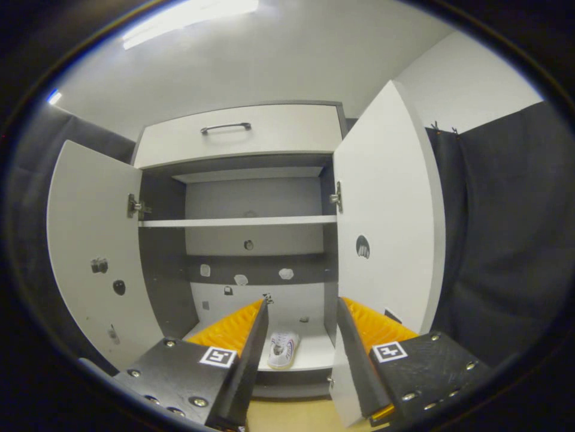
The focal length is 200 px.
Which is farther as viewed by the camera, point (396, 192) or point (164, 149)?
point (164, 149)

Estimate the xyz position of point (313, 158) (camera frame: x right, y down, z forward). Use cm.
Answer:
(5.6, -14.4, 40.2)

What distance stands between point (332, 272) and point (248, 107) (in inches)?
20.79

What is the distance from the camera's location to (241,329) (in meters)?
0.097

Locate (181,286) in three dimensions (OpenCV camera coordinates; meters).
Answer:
(-0.368, 0.268, 0.546)

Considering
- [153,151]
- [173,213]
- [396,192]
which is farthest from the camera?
[173,213]

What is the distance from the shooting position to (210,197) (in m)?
0.631

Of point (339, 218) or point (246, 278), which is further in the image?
point (246, 278)

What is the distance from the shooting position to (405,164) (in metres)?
0.147

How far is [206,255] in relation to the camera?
62.6 cm

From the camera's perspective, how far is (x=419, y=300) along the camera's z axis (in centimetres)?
12.1

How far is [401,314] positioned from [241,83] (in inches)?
68.21

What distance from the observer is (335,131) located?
38.1cm

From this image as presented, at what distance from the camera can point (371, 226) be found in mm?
232

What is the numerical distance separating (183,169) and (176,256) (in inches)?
12.94

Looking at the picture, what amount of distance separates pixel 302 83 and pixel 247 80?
465mm

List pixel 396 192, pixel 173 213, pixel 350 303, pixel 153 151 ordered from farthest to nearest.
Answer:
pixel 173 213
pixel 153 151
pixel 396 192
pixel 350 303

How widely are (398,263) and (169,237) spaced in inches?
23.62

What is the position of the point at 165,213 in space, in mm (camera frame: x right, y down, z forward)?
(-368, -11, 498)

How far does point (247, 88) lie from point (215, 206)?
129.5cm

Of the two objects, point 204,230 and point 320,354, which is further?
point 204,230

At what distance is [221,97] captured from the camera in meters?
1.233

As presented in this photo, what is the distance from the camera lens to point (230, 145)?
36.9cm
